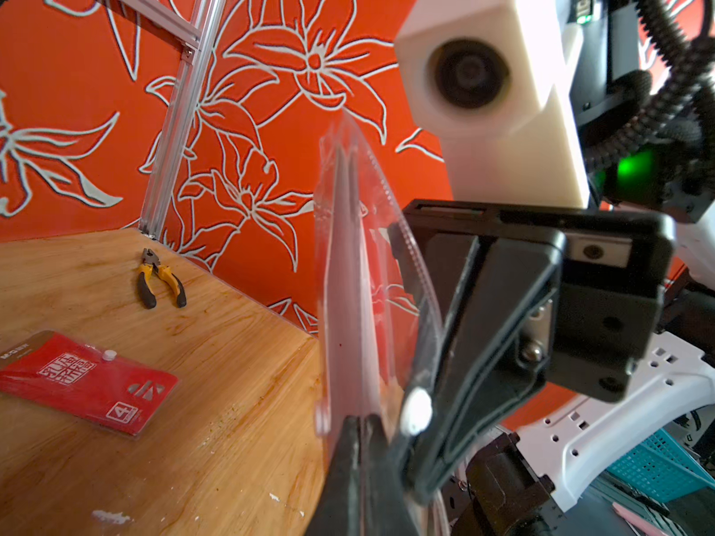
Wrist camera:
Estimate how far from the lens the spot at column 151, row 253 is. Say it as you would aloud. Five hundred seventy-three millimetres
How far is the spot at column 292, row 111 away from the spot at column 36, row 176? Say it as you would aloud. Four hundred thirty millimetres
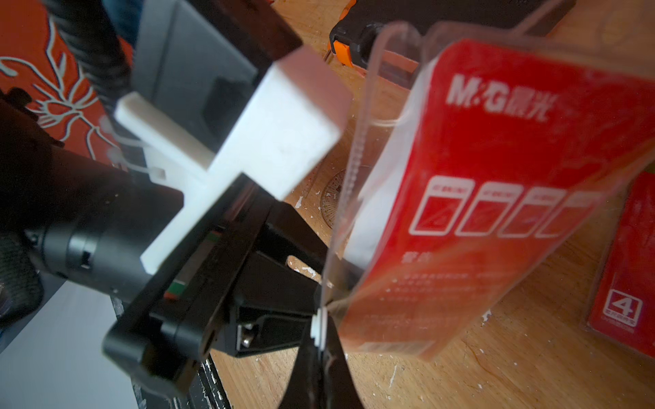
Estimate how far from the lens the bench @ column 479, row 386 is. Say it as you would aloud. Two hundred nine millimetres
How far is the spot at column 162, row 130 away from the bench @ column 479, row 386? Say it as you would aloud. Two hundred ninety-seven millimetres
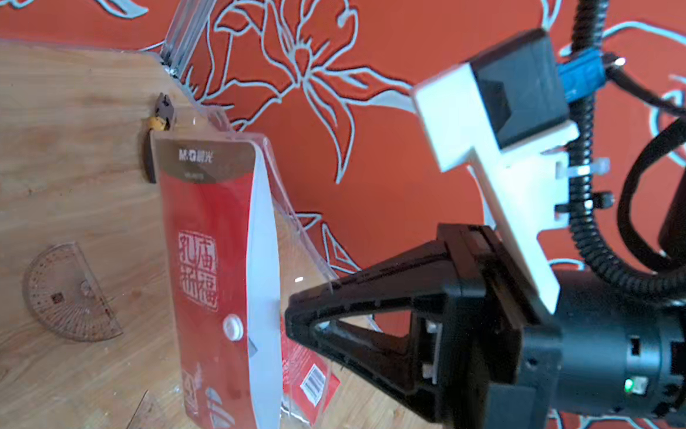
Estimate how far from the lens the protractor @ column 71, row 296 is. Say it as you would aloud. Three hundred twenty-six millimetres
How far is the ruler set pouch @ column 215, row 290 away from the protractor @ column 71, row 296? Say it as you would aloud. Two hundred thirty-eight millimetres
